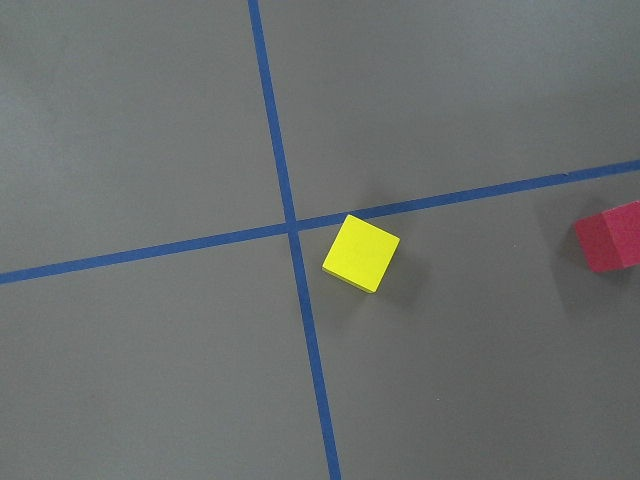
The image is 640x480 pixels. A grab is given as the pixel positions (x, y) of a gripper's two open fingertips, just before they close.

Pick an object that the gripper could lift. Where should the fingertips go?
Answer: [[323, 238], [394, 273]]

